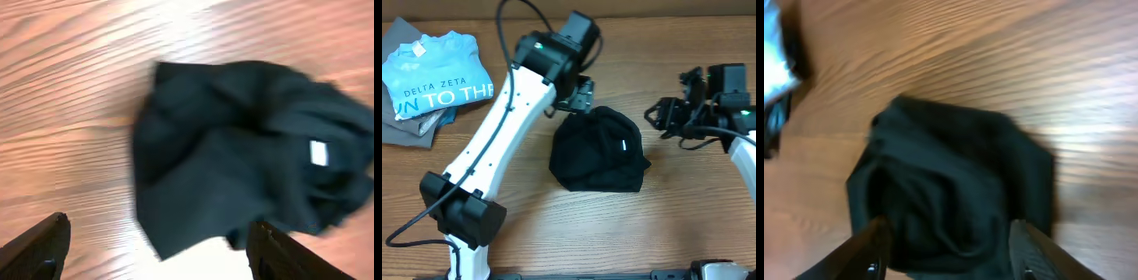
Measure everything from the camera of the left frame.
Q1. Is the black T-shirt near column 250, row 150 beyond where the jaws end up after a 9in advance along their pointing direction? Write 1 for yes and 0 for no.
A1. 0

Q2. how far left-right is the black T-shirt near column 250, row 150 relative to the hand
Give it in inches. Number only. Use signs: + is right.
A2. 3.2

